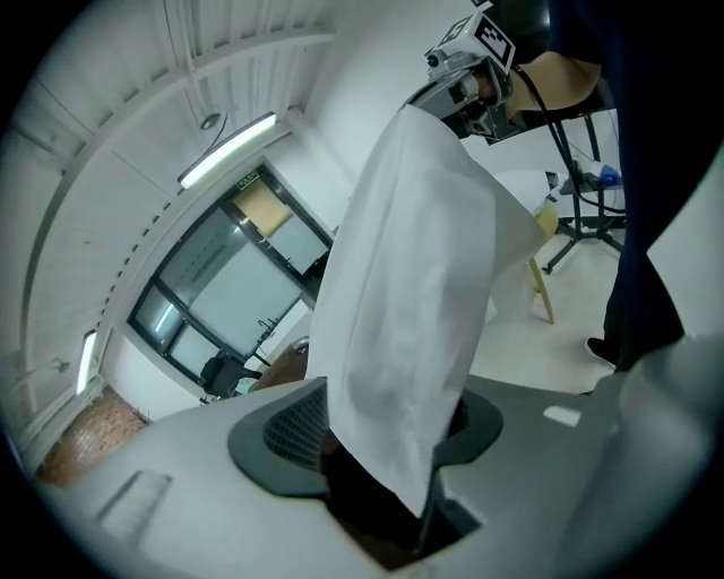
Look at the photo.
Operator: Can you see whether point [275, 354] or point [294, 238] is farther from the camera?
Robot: Point [294, 238].
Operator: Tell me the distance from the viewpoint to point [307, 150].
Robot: 225cm.
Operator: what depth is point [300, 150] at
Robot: 220cm.
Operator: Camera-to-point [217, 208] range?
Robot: 203cm.
